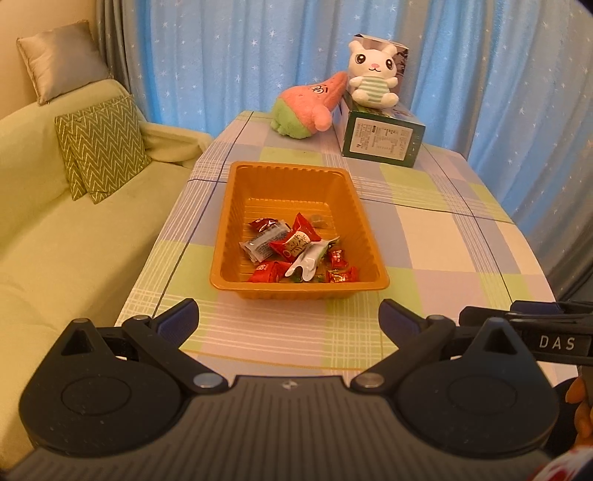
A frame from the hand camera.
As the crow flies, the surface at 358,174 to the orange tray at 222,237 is 39.8 cm.
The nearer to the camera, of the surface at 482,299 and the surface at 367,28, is the surface at 482,299.
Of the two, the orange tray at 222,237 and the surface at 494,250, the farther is the surface at 494,250.
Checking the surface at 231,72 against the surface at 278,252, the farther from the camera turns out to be the surface at 231,72.
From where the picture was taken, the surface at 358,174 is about 62.6 cm away.
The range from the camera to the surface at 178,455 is 3.5 cm.
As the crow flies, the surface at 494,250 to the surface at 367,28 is 81.7 cm.
